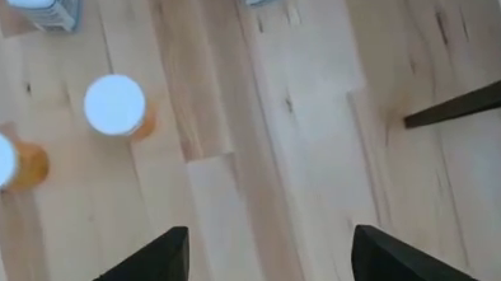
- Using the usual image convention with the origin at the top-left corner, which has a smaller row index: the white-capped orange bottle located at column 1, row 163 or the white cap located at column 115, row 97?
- The white cap.
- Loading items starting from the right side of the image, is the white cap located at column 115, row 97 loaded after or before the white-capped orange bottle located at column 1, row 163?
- Before.
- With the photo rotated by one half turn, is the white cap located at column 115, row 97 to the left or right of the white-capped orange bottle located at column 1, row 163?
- Left.
